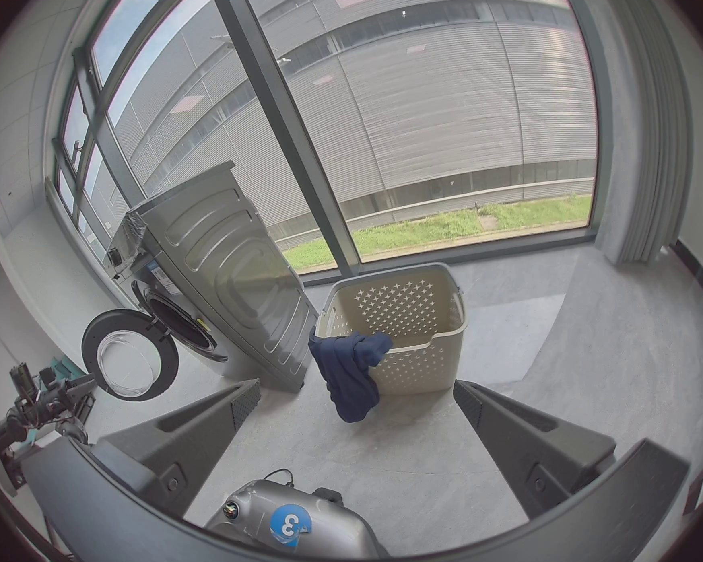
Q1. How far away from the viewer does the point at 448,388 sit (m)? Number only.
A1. 0.604

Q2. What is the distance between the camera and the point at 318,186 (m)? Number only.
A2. 0.875

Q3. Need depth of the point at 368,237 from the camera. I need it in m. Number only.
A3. 1.142

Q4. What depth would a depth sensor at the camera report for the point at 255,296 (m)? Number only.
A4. 0.648

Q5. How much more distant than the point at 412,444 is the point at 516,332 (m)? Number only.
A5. 0.125

